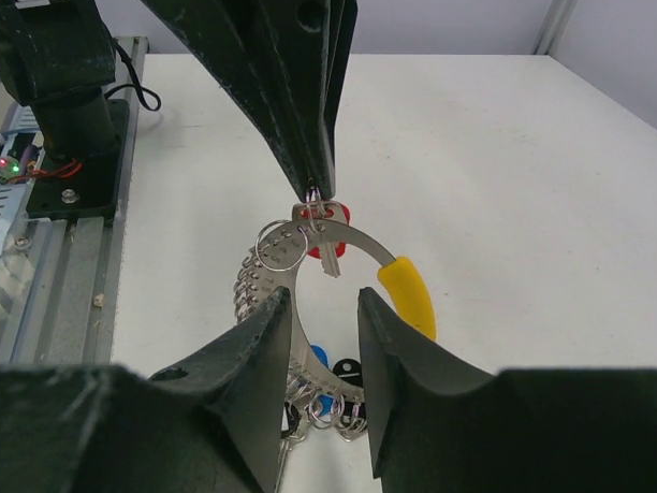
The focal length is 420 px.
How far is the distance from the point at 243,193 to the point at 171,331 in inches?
6.29

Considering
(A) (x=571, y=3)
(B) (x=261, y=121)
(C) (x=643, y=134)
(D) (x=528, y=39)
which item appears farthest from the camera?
(D) (x=528, y=39)

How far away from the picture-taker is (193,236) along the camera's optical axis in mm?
360

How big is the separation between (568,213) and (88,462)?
490 mm

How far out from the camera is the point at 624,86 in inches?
25.66

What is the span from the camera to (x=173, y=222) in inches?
14.58

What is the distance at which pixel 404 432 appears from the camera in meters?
0.063

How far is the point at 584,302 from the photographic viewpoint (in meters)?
0.350

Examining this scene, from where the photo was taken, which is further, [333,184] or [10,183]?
[10,183]

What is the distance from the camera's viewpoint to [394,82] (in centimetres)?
61.5

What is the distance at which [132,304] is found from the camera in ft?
1.009

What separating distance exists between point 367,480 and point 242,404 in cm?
21.0

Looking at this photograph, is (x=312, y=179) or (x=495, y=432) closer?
(x=495, y=432)

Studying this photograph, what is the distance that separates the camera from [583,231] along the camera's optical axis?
417 mm

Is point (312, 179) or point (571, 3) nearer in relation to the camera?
point (312, 179)

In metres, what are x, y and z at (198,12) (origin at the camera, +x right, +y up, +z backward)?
(-0.033, 0.060, -0.105)

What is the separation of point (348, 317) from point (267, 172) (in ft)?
0.625

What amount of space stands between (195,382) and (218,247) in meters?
0.297

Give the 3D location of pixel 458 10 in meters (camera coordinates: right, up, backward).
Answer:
(0.228, 0.413, -0.723)

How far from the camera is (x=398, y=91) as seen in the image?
594 mm

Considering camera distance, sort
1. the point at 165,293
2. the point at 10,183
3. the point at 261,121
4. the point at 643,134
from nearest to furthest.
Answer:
the point at 261,121 → the point at 165,293 → the point at 10,183 → the point at 643,134

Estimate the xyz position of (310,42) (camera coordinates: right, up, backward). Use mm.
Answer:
(-5, 57, -116)

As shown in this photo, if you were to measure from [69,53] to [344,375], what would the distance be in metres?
0.326
